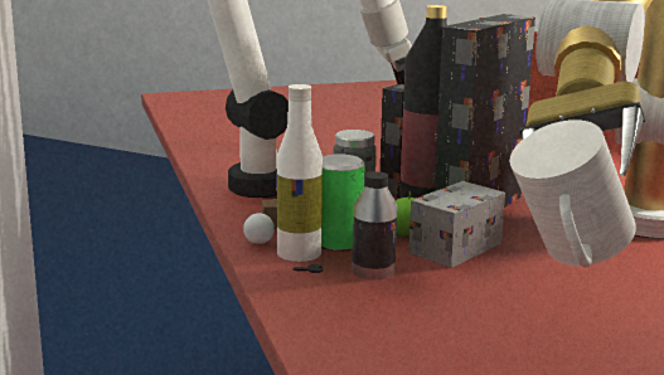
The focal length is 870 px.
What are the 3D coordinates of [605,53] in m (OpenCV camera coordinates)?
(0.312, -0.153, 0.996)

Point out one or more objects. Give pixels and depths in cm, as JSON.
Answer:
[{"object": "ball", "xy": [258, 228], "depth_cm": 119.5}, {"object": "bottle", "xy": [374, 229], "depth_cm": 109.1}, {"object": "box", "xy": [456, 223], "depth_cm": 113.6}]

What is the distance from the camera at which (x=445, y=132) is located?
4.125ft

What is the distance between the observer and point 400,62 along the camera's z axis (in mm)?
1468

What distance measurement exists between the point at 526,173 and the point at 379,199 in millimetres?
305

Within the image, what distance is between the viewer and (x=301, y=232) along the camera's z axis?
115.2 cm

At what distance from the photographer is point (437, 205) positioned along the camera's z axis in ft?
3.781

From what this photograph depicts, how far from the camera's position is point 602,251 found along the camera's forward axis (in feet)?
2.718

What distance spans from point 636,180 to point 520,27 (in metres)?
0.280

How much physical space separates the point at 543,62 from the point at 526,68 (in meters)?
0.279

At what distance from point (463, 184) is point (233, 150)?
0.567 metres

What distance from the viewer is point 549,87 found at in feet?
6.727

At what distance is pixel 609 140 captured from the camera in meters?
1.769

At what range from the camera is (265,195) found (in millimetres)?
1401

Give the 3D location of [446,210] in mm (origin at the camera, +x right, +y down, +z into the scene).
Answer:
(148, 30, 1135)
